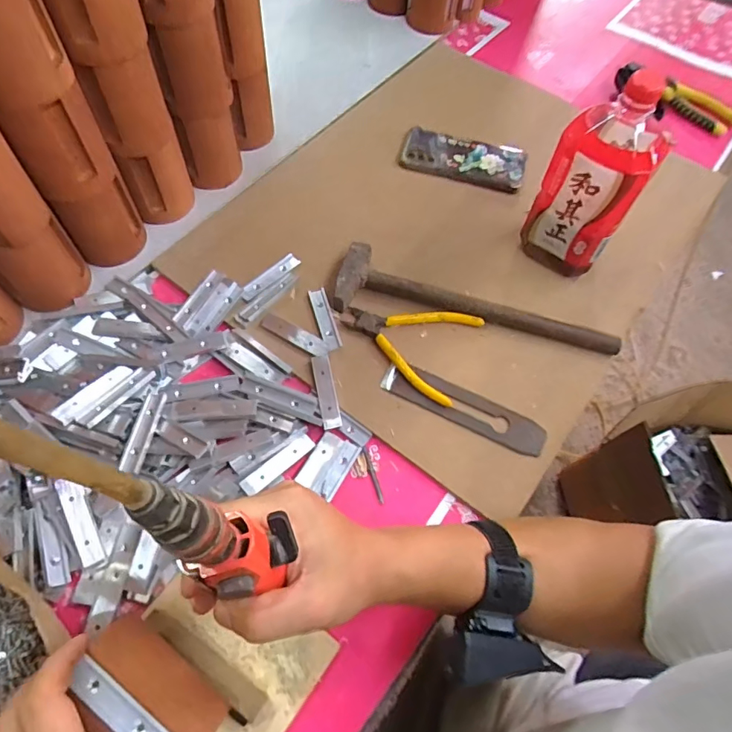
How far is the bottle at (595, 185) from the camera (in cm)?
52.9
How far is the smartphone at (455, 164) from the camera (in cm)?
68.2
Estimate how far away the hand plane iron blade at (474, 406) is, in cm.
51.9
